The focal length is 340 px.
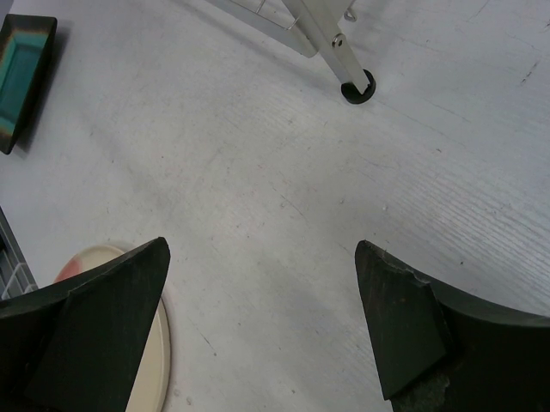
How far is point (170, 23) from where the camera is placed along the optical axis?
0.369 meters

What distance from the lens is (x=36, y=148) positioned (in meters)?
0.494

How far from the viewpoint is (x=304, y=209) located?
249mm

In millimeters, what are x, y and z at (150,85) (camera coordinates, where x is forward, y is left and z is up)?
(371, 138, 139)

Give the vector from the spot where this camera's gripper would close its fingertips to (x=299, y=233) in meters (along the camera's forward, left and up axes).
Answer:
(0.099, -0.024, 0.000)

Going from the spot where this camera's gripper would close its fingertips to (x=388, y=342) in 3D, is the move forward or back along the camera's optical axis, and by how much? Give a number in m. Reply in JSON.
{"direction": "back", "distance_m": 0.041}

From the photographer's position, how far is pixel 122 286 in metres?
0.106

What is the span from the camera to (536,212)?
0.581ft

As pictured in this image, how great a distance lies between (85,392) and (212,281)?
7.80 inches

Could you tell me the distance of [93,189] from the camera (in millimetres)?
398

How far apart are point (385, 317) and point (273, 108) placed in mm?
209

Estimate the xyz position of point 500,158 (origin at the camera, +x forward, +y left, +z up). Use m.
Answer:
(0.189, -0.128, 0.030)

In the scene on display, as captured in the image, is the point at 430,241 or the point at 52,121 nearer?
the point at 430,241

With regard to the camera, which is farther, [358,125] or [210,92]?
[210,92]

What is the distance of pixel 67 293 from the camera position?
3.32 inches

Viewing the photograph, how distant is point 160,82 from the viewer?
362 mm

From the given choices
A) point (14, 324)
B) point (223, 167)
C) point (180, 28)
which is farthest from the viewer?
point (180, 28)

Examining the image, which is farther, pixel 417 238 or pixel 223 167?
pixel 223 167

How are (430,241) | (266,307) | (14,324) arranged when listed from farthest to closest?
(266,307) > (430,241) > (14,324)

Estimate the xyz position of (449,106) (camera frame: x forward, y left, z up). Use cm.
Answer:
(20.8, -10.9, 6.5)

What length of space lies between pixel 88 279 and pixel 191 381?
0.222 meters

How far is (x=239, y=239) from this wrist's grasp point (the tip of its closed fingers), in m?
0.129

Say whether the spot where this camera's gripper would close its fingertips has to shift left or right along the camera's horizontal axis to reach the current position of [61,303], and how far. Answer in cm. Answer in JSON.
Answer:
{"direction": "left", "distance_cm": 4.4}

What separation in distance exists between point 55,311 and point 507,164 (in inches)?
8.58

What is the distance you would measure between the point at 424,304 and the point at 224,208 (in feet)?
0.728

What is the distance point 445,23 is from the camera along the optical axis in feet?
0.710

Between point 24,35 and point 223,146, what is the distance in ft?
1.592
